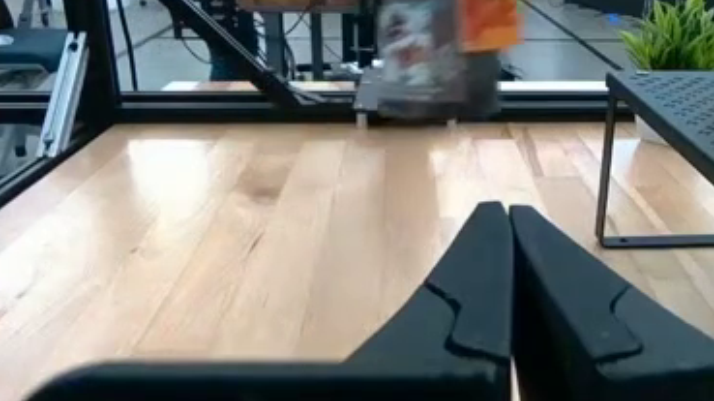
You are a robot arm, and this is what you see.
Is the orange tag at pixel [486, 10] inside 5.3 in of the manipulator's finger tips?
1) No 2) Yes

1

